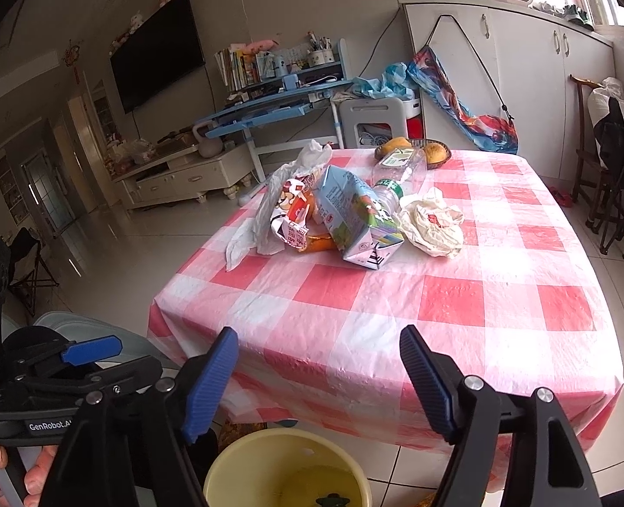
the surface at (524, 139) z distance from camera: 898 millimeters
the surface at (523, 186) z distance from camera: 310 millimeters
the surface at (420, 364) z distance from camera: 86 millimeters
the surface at (323, 453) z distance from camera: 318 millimeters
